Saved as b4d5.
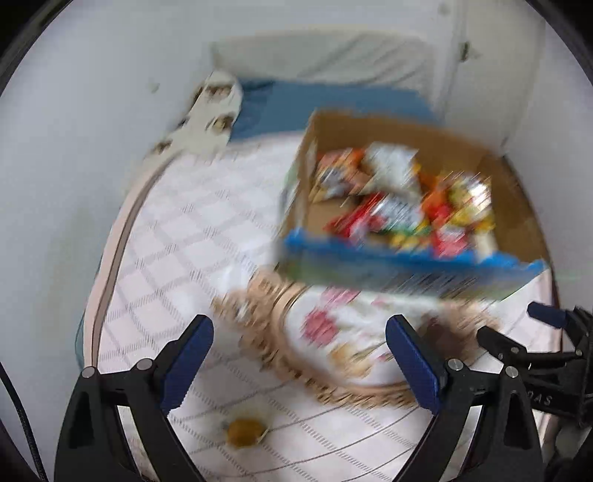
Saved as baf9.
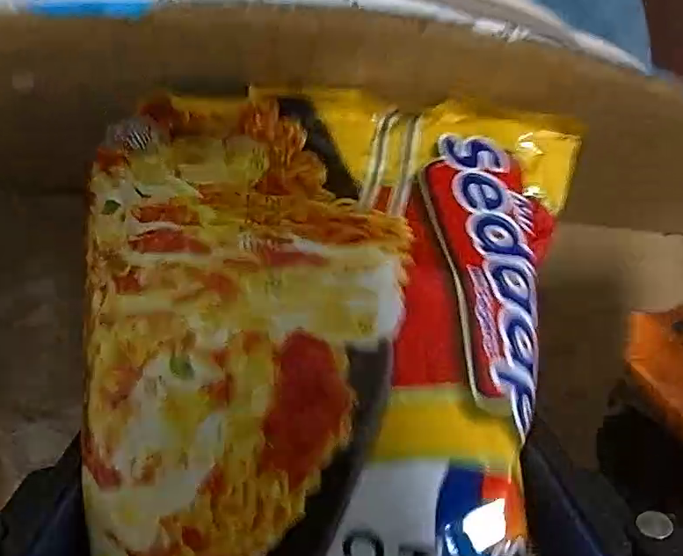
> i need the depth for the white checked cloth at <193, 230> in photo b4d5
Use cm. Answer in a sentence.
Along the camera's viewing axis, the white checked cloth at <193, 230> in photo b4d5 is 29.4cm out.
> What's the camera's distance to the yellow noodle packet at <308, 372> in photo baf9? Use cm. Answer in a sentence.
From where the picture was taken, the yellow noodle packet at <308, 372> in photo baf9 is about 8.3cm away.
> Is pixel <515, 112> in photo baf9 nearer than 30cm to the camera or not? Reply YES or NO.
YES.
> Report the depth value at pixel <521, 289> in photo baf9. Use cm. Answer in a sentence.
Judging by eye, pixel <521, 289> in photo baf9 is 9.7cm from the camera.
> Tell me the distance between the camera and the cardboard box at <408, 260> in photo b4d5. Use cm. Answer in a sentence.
The camera depth at the cardboard box at <408, 260> in photo b4d5 is 17.6cm.
